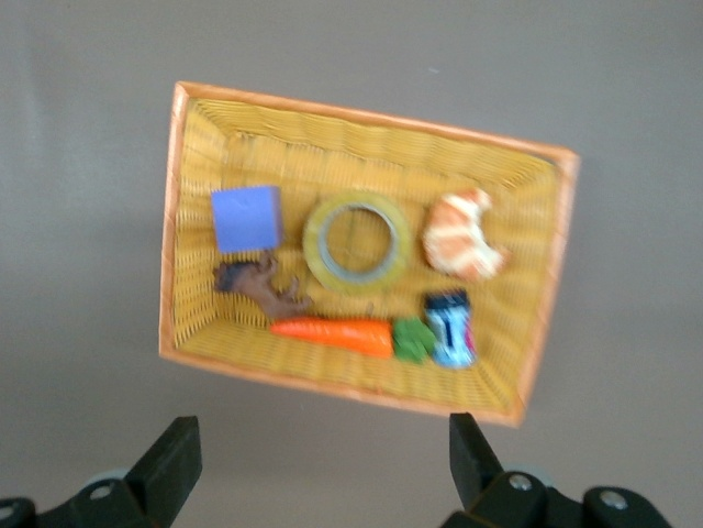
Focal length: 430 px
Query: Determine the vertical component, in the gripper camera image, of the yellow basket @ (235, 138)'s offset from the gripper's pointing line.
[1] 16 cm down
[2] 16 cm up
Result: [2] 16 cm up
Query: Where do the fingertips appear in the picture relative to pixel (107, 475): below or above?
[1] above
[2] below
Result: [1] above
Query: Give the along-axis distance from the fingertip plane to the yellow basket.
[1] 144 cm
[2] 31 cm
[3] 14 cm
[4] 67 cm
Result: [2] 31 cm
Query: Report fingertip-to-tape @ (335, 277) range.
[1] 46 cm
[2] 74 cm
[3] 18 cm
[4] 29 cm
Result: [4] 29 cm
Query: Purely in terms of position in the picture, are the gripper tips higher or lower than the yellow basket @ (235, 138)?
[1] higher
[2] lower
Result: [2] lower
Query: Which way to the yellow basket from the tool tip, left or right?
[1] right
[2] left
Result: [2] left
